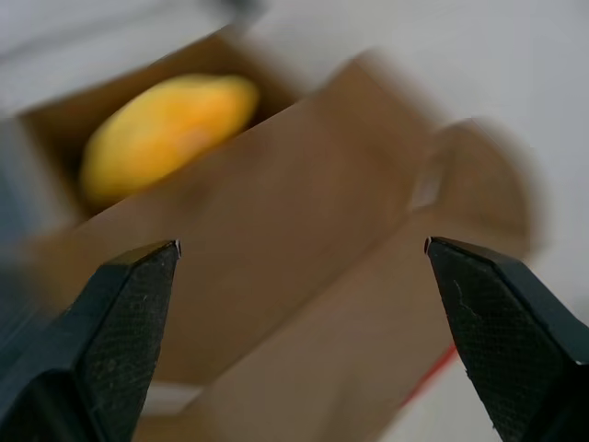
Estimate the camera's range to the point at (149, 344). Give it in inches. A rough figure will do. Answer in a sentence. The camera sees the point at (149, 344) at a depth of 3 in.
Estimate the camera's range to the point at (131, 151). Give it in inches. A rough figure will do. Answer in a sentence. The camera sees the point at (131, 151) at a depth of 8 in.
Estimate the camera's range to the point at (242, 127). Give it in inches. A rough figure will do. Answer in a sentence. The camera sees the point at (242, 127) at a depth of 9 in.
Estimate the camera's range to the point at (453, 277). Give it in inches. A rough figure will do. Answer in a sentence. The camera sees the point at (453, 277) at a depth of 3 in.
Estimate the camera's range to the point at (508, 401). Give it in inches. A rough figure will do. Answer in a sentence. The camera sees the point at (508, 401) at a depth of 3 in.
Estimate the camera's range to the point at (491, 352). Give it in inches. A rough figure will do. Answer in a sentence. The camera sees the point at (491, 352) at a depth of 3 in.
